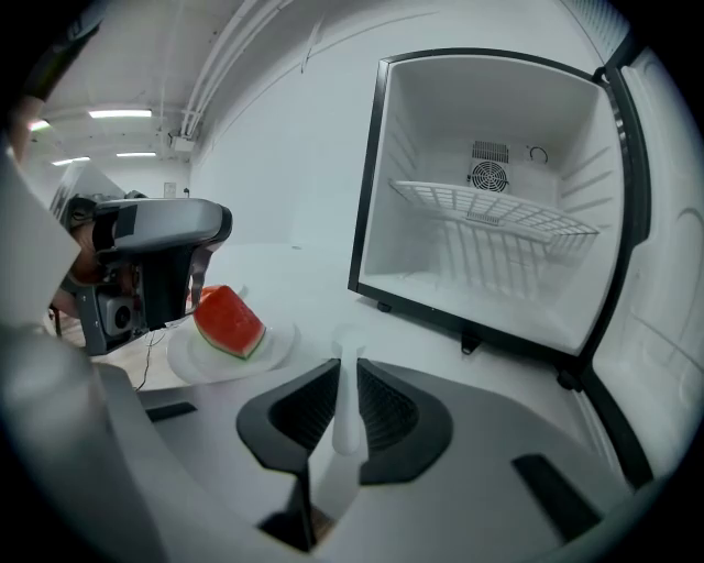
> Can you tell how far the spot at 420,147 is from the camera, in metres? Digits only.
0.340
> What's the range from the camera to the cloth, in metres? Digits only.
Not in view.
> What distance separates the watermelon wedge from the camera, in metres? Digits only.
0.147
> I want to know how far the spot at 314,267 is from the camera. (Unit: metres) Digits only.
0.517
